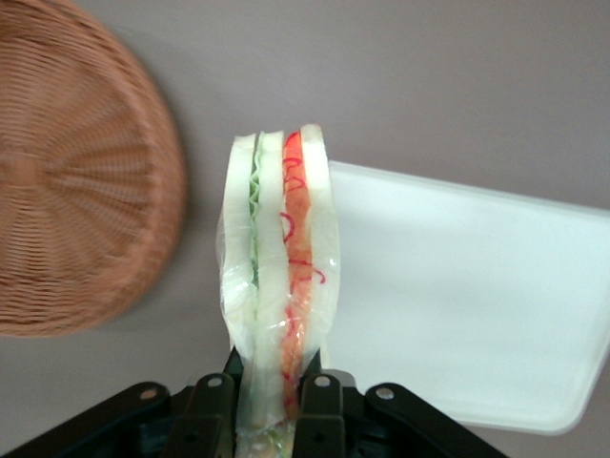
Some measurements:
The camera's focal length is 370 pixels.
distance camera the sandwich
12.8 centimetres

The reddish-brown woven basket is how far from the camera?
34.5 centimetres

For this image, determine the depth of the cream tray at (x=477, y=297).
40.2 centimetres

